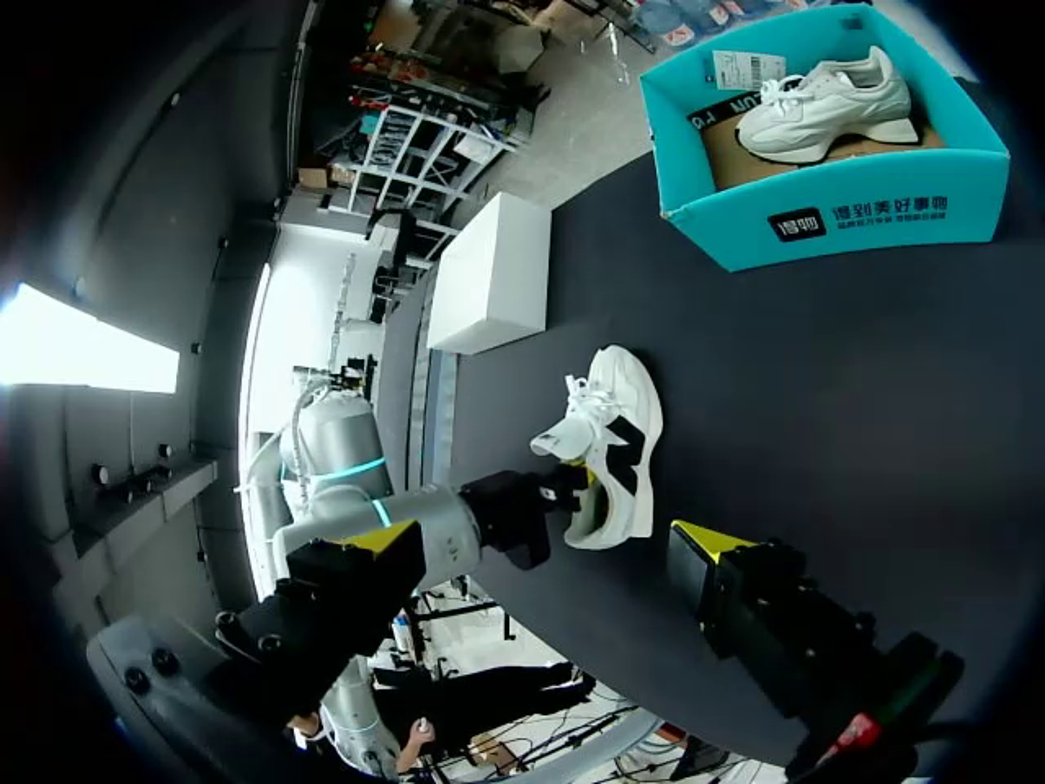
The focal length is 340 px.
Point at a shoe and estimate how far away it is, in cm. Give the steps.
Position in the image: (611, 425)
Opposite edges: (596, 353), (596, 547)
Span in pixels = 547 - 353 = 194 px
True span ~ 27.1 cm
Distance = focal length * true span / span in pixels = 340 * 27.1 / 194 = 47.5 cm
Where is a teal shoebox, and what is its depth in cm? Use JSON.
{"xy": [810, 213], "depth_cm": 21.5}
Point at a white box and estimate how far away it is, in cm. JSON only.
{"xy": [492, 285], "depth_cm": 62.7}
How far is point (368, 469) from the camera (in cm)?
32.5
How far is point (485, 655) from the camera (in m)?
2.51
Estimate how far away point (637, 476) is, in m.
0.46
